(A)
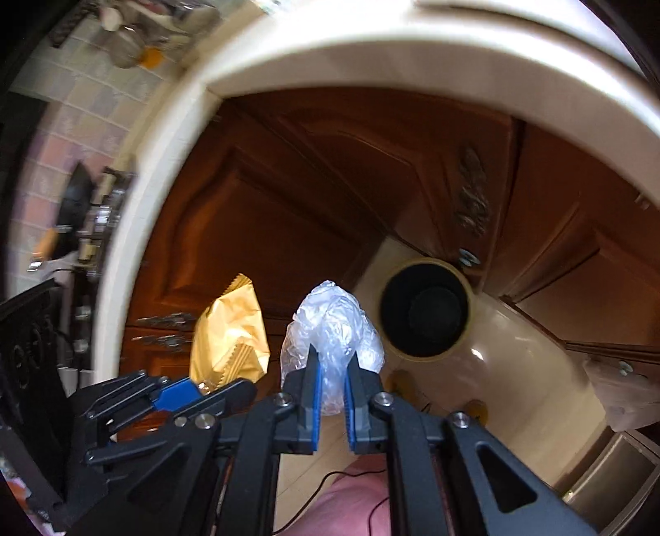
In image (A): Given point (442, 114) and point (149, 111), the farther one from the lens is point (149, 111).
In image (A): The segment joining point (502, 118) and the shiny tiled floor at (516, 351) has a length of 74 cm.
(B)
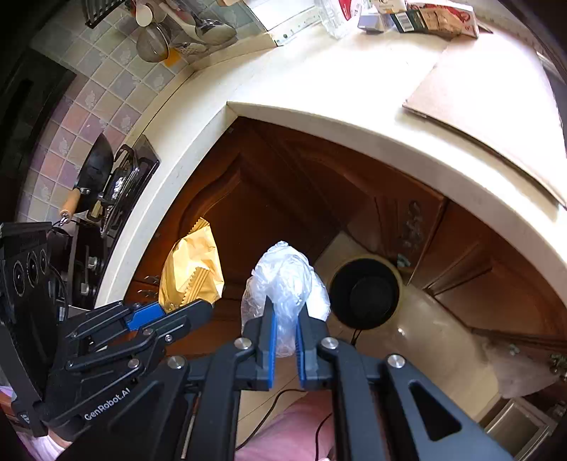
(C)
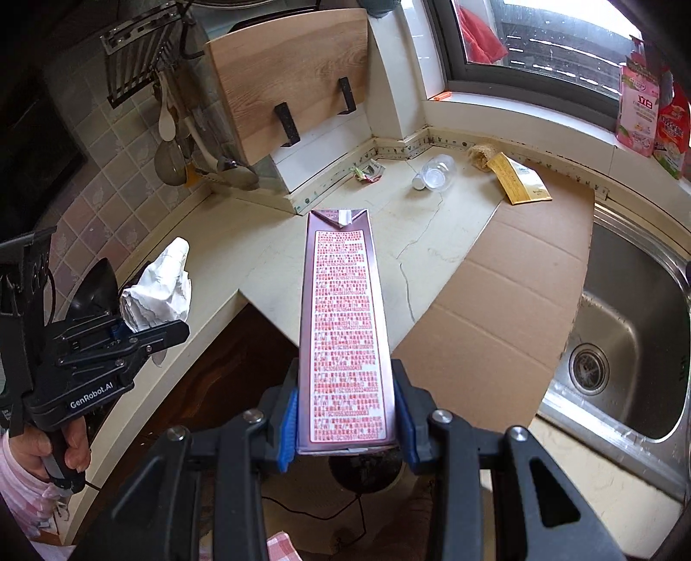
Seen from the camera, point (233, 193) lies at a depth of 66 cm.
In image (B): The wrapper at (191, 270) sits 14 cm from the camera.
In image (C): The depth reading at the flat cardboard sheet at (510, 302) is 26 cm.
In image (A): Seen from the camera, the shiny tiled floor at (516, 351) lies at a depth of 58 cm.
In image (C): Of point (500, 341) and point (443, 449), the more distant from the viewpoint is point (500, 341).
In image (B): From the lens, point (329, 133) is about 20 cm away.
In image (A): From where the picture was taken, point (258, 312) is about 16 cm away.
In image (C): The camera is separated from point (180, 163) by 47 cm.
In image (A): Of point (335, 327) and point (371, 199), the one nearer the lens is point (335, 327).
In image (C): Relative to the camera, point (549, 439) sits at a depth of 17 cm.
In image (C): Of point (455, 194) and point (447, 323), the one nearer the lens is point (447, 323).
